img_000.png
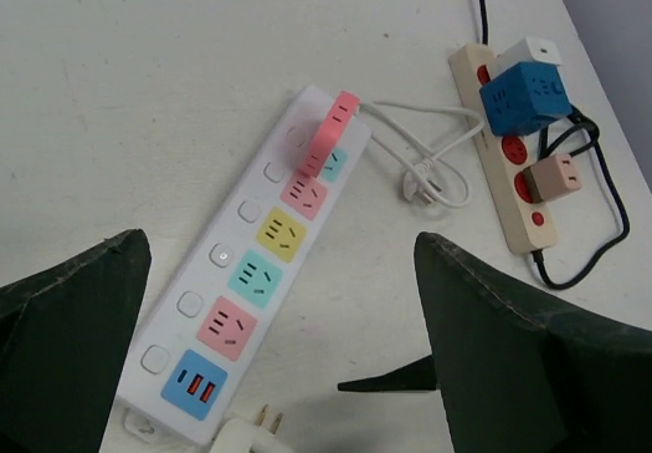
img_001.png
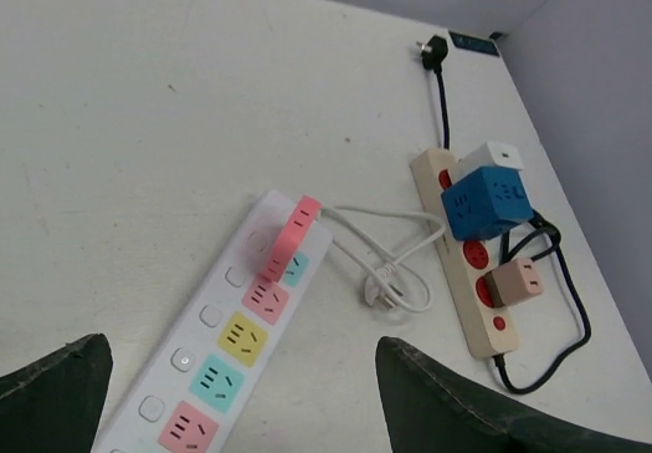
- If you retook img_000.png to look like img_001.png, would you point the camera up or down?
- Up.
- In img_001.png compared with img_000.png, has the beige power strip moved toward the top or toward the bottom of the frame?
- Toward the bottom.
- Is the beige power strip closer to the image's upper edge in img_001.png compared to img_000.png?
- No.
